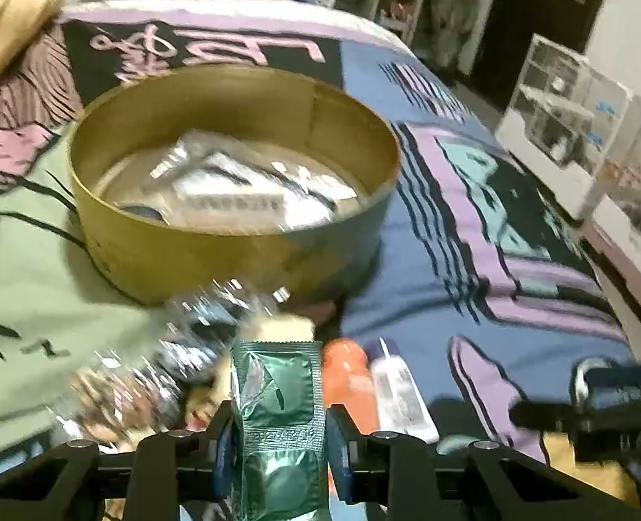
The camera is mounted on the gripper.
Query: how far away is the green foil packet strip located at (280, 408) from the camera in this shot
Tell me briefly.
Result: Close to 13.0 cm.
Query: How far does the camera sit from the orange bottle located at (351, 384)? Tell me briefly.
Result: About 26.8 cm.
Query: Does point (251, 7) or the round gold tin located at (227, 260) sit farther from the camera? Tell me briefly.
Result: Point (251, 7).
